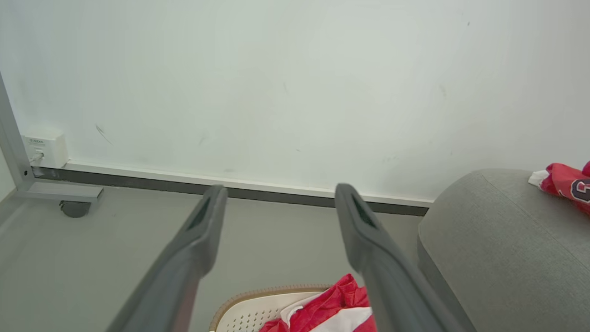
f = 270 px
### What's the range from the camera to the spot at (x=308, y=201)?
Around 89.8 centimeters.

### I'd like the distance from the camera to the spot at (x=125, y=149).
Around 72.2 centimeters.

### Now find how far the spot at (x=54, y=293) is from the spot at (x=455, y=58).
Around 106.1 centimeters.

### Is the spot at (x=65, y=120) farther from the camera than the spot at (x=54, y=293)? Yes or no?
Yes.

### Please tell me the depth of the spot at (x=455, y=58) as seen from the camera.
Around 71.3 centimeters.

